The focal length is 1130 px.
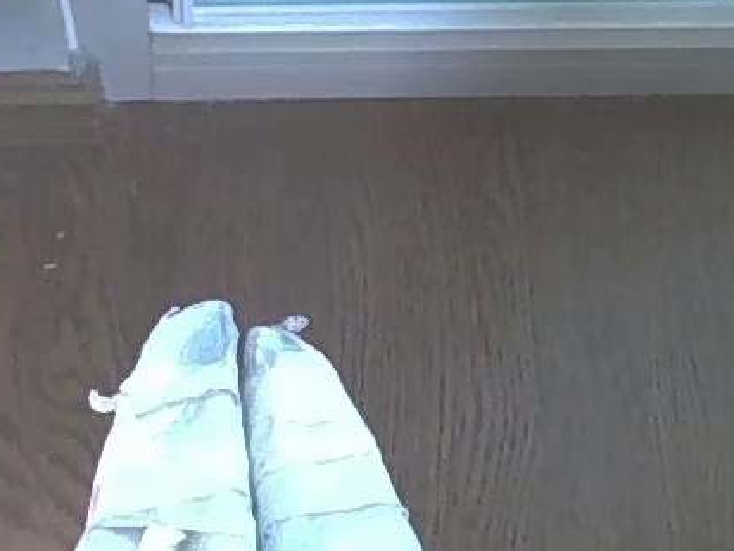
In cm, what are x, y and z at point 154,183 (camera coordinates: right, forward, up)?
(-14.4, 75.7, 6.2)

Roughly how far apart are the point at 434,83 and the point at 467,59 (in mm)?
32

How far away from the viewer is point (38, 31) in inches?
26.21

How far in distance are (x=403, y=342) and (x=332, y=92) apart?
181 mm

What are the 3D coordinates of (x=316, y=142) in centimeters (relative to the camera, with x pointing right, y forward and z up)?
(-3.7, 78.6, 8.9)

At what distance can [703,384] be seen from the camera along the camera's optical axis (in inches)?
30.17

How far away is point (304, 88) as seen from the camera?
78.6 cm

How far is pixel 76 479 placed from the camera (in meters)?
0.680

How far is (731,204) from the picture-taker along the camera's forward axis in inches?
32.03

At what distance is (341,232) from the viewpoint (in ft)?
2.511

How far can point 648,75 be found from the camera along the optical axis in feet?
2.663

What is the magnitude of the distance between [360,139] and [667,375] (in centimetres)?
25.0

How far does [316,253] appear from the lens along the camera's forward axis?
0.758 meters

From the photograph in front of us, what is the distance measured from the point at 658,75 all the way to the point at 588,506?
0.955 ft

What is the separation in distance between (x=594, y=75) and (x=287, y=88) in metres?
0.201

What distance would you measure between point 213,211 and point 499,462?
0.246 meters

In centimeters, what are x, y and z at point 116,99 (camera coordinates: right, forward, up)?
(-17.2, 77.1, 12.1)

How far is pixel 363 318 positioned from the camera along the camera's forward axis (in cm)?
74.6
